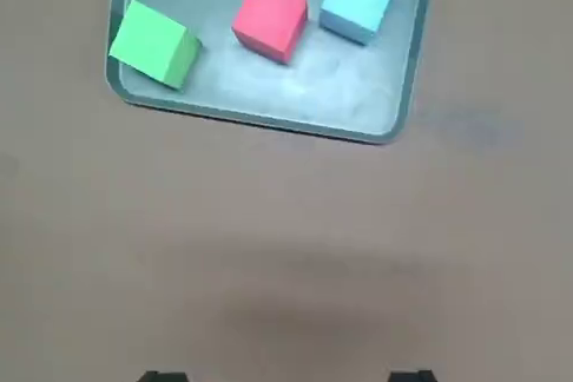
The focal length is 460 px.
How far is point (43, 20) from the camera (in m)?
0.512
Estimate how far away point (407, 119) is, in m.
0.544
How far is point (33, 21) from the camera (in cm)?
51.2
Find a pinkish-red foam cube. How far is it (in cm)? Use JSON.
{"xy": [271, 20], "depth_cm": 46.1}
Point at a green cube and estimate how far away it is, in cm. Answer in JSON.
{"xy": [153, 44], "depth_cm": 46.1}
